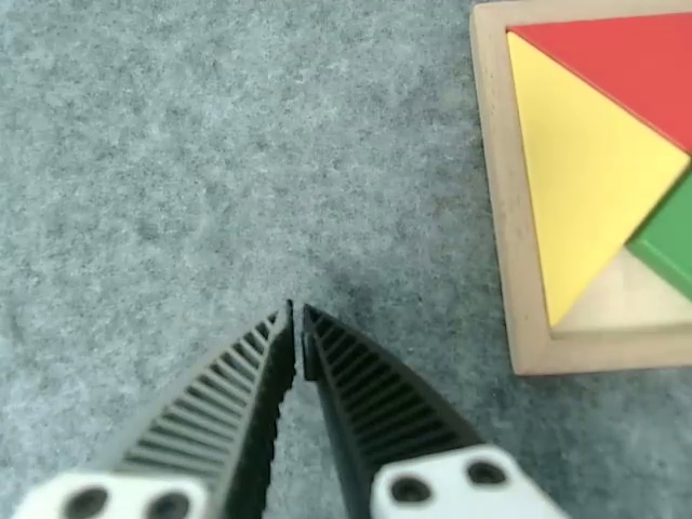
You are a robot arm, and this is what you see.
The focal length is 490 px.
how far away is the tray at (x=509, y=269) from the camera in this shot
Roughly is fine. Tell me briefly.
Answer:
144 mm from the camera.
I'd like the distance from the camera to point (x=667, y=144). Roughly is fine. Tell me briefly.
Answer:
149 mm from the camera.
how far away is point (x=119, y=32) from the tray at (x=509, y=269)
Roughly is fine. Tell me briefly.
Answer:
It's about 159 mm.
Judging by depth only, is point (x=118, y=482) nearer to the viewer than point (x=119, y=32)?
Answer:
yes
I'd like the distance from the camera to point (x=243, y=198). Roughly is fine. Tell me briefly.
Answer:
It's 162 mm away.
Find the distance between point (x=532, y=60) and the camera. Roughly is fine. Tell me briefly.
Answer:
158 mm, roughly.
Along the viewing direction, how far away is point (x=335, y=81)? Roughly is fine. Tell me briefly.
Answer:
Close to 170 mm.
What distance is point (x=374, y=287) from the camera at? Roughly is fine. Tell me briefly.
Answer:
That's 153 mm.
